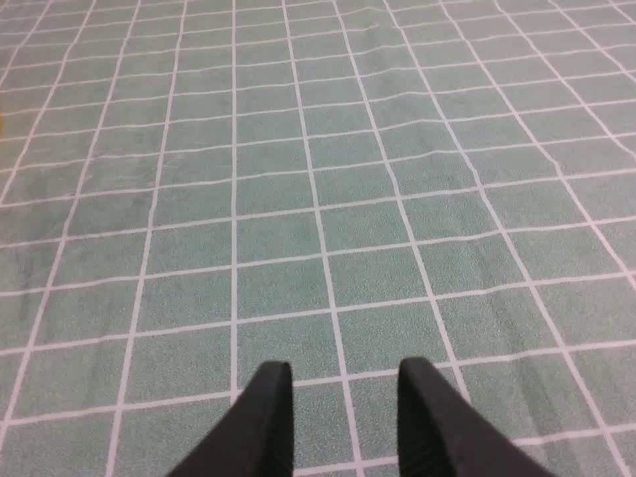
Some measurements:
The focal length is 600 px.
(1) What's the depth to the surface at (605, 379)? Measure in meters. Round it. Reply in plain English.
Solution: From where the picture was taken, the surface at (605, 379) is about 0.25 meters away.
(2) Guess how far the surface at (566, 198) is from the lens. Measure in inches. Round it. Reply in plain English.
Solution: The camera sees the surface at (566, 198) at a depth of 13 inches.
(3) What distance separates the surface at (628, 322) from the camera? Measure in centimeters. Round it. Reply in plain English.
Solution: In this image, the depth of the surface at (628, 322) is roughly 27 centimeters.
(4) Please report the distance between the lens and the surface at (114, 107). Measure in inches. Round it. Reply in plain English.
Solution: Looking through the camera, the surface at (114, 107) is about 18 inches away.
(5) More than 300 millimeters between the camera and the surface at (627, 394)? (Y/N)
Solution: N
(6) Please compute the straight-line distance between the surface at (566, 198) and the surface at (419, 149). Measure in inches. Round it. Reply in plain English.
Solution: The Euclidean distance from the surface at (566, 198) to the surface at (419, 149) measures 4 inches.
